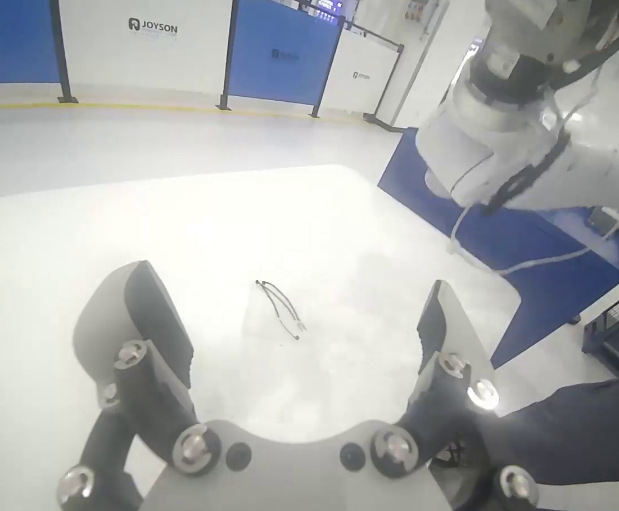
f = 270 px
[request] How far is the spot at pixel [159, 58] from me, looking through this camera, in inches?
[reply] approximately 98.6 in
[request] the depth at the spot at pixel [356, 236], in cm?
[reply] approximately 57.4 cm
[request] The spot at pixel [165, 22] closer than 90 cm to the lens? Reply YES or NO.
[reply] NO
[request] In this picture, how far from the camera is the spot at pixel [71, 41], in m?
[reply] approximately 1.994 m
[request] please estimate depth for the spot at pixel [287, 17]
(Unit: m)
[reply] approximately 3.012 m
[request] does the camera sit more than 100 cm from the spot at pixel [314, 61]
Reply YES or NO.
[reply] YES
